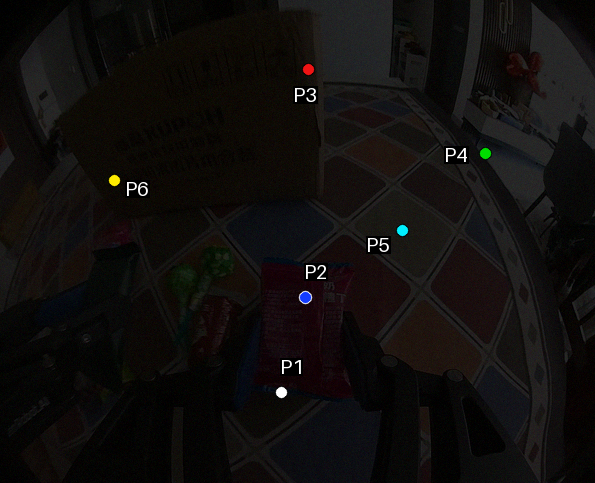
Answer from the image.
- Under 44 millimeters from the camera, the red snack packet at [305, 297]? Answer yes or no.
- no
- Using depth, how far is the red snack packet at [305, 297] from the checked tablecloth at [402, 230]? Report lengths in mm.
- 107 millimeters
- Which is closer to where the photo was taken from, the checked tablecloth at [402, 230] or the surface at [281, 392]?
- the surface at [281, 392]
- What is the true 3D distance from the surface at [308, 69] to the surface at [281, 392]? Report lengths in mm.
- 168 millimeters
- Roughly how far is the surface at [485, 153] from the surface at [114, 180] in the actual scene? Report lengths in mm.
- 2437 millimeters
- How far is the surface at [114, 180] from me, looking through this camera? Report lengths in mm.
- 152 millimeters
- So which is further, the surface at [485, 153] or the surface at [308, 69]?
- the surface at [485, 153]
